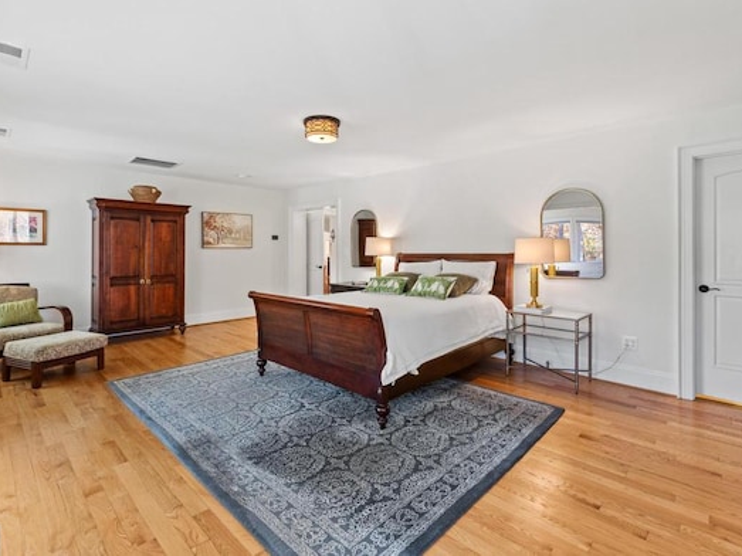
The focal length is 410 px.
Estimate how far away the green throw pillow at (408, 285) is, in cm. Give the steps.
Opposite edges: (389, 273), (410, 290)
True size ~ 29.8 cm
Size in the image = sqrt((410 - 389)**2 + (290 - 273)**2) = 27 px
Depth = focal length * true size / size in the image = 410 * 29.8 / 27 = 452.5 cm
